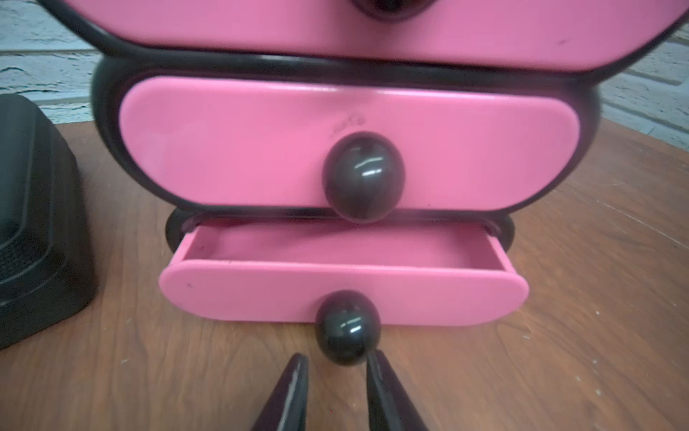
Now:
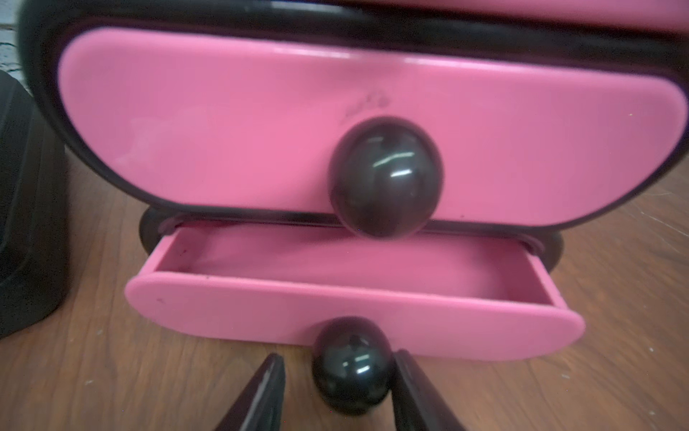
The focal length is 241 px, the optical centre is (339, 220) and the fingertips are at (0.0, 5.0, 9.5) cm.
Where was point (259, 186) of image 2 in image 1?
[267, 187]
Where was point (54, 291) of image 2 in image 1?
[86, 288]
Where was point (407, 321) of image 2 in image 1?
[391, 292]
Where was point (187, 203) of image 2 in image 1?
[208, 203]
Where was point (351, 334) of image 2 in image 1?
[346, 302]
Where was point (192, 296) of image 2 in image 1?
[213, 280]
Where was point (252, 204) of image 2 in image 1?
[262, 202]
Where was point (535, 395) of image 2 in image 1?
[500, 353]
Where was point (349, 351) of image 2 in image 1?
[345, 315]
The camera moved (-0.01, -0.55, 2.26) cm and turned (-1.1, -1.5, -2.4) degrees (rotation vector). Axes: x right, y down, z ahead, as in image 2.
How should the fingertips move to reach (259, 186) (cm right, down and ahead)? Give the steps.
Match in image 1: (267, 187)
Lens distortion: small
Corrected for the turn = (267, 187) rotated by (1.1, 1.5, 2.4) degrees = (275, 180)
Parallax in x = 275 - 259 = 16 px
Pixels from centre = 275 - 339 = -64 px
Depth = (focal length * move right - pixels from centre * move ahead) / parallax = (241 * (-0.01) - (-64) * 2.26) / 16 = (-2.41 - (-144.64)) / 16 = 142.23 / 16 = 8.9 cm
Right of the camera: about -3.0 cm
Down from the camera: about -1.1 cm
Offset = (right, down, depth) - fingertips = (-3.0, -1.1, 8.9) - (0.0, 5.0, 9.5) = (-3.0, -6.1, -0.6) cm
Between the fingers? no
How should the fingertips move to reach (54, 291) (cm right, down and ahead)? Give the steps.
Match in image 1: (86, 288)
Lens distortion: small
Corrected for the turn = (86, 288) rotated by (1.1, 1.5, 2.4) degrees = (98, 271)
Parallax in x = 98 - 54 = 44 px
Pixels from centre = 98 - 339 = -241 px
Depth = (focal length * move right - pixels from centre * move ahead) / parallax = (241 * (-0.01) - (-241) * 2.26) / 44 = (-2.41 - (-544.66)) / 44 = 542.25 / 44 = 12.3 cm
Right of the camera: about -14.6 cm
Down from the camera: about 3.4 cm
Offset = (right, down, depth) - fingertips = (-14.6, 3.4, 12.3) - (0.0, 5.0, 9.5) = (-14.6, -1.6, 2.8) cm
Between the fingers? no
